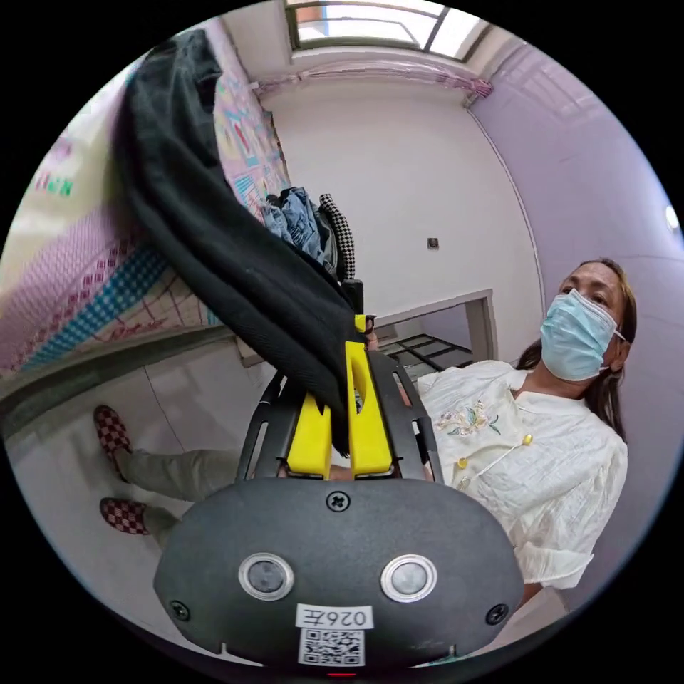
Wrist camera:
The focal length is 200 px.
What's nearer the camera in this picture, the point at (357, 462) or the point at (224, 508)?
the point at (224, 508)
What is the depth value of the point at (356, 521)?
4.0 cm
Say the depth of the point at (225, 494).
4.3 cm
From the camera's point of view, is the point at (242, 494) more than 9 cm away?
no
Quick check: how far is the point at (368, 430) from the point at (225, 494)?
5.5 cm
